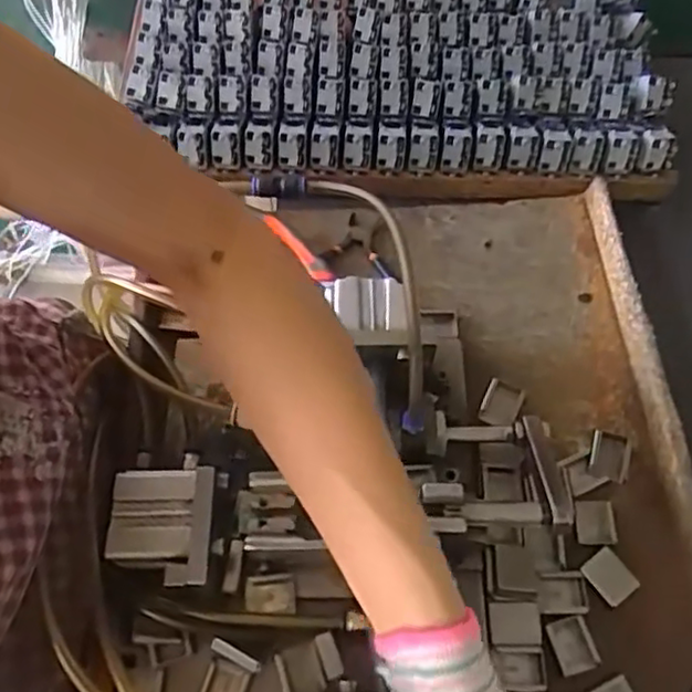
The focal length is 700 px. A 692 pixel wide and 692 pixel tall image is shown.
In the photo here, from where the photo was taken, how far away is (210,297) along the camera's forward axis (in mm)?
329

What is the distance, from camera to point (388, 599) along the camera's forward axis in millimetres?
298

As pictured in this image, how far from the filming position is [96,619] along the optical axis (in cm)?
39.3

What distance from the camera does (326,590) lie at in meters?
0.45

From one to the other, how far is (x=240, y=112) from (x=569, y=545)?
0.44m

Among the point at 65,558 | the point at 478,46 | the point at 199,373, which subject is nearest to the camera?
the point at 65,558

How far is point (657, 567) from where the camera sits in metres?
0.47

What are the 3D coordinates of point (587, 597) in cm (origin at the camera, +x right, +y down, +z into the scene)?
(16.1, 16.8, 46.9)

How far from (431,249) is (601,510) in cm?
25.5

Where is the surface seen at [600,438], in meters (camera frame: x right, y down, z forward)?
(0.185, 0.067, 0.510)

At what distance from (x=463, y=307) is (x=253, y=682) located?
0.32m

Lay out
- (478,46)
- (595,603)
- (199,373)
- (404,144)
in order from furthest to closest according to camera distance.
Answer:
(478,46), (404,144), (199,373), (595,603)

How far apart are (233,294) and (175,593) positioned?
21.4 centimetres

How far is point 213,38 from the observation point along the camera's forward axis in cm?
65.5

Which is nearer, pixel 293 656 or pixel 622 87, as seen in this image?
pixel 293 656

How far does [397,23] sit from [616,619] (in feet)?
1.78

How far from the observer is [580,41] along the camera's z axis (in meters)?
0.67

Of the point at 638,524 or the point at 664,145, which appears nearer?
the point at 638,524

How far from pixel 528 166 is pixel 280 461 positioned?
40.4 centimetres

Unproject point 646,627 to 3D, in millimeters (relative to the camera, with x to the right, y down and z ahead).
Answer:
(193, 181, 451)

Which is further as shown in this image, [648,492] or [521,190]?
[521,190]

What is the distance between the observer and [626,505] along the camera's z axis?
19.86 inches

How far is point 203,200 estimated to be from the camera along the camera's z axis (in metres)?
0.32
